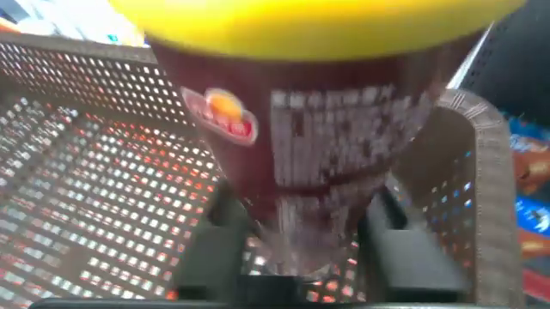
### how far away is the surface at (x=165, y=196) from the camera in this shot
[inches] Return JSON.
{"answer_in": 10.3}

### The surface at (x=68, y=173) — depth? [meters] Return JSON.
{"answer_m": 0.290}

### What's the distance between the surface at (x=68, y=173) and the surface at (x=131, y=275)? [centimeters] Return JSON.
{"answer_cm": 14.2}

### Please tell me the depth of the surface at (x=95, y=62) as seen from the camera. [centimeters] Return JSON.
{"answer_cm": 27.3}

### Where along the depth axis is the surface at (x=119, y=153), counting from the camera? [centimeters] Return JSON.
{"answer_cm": 29.6}

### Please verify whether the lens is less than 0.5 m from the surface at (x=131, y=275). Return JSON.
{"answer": true}

